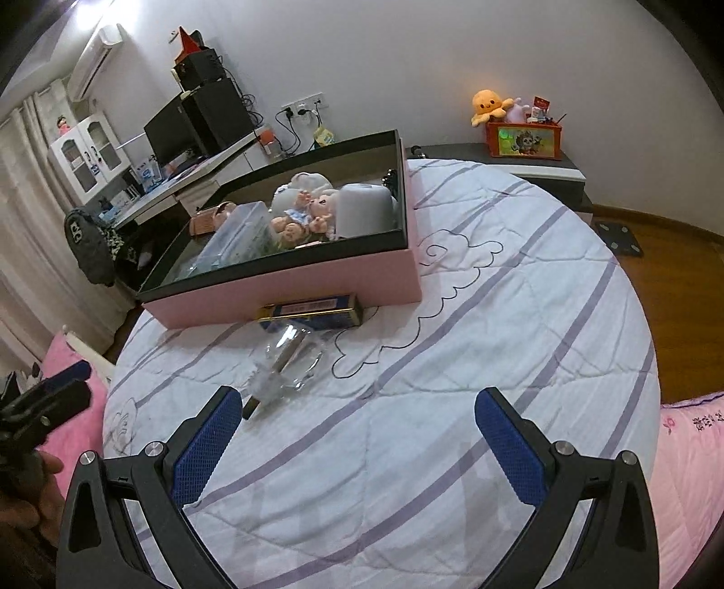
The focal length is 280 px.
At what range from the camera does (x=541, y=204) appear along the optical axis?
0.693 feet

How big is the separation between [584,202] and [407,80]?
0.917m

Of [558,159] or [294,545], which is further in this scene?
[558,159]

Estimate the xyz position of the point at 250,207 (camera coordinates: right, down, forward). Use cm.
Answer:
(-10.0, -9.7, 23.7)

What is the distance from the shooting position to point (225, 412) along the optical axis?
92 millimetres

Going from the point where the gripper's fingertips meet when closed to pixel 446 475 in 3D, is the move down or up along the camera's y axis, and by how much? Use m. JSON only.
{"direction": "down", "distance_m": 0.043}

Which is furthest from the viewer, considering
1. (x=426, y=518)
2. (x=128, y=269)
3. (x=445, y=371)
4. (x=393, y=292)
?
(x=128, y=269)

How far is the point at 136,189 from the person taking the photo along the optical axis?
5.610ft

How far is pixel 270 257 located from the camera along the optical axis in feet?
0.577

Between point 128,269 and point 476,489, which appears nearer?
point 476,489

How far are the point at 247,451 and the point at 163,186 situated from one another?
1757 mm

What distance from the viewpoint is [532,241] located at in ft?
0.613

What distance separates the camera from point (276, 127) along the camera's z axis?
1234 mm

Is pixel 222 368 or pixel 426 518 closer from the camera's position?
pixel 426 518

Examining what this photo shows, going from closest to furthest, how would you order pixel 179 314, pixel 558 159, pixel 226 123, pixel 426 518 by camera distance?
1. pixel 426 518
2. pixel 179 314
3. pixel 558 159
4. pixel 226 123

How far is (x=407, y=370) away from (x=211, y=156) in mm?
1431

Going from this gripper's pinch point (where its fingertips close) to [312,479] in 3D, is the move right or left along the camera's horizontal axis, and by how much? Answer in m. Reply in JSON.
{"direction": "left", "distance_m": 0.025}

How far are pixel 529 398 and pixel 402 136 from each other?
1.366 m

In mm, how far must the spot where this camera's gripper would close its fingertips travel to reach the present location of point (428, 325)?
68

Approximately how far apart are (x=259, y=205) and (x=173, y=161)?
1959 millimetres

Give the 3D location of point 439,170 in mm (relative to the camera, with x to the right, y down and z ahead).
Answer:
(101, -171, 300)

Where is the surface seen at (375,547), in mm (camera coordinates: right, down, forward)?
(9, 113, 98)

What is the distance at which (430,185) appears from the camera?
0.925 ft

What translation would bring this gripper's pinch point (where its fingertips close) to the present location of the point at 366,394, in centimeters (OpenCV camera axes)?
(0.5, 1.2, 2.7)

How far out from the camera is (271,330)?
20.9 centimetres

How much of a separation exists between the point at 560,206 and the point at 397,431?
10.00 inches

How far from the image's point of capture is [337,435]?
0.475ft
